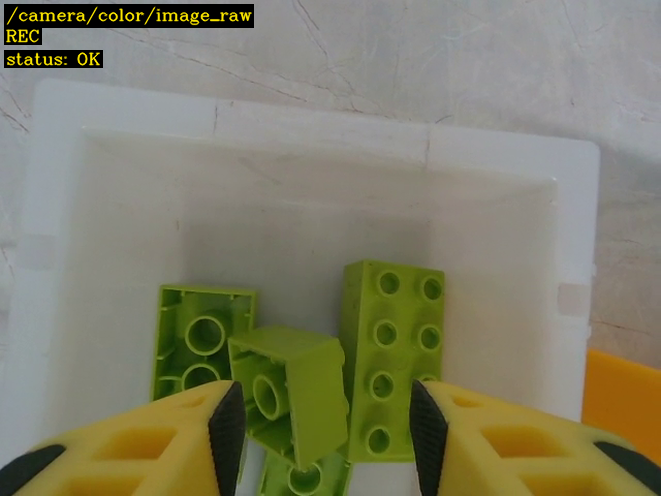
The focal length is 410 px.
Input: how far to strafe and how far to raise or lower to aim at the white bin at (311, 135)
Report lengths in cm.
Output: left: 0.4, up: 5.6
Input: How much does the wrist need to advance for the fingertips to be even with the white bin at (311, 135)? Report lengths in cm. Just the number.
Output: 2.0
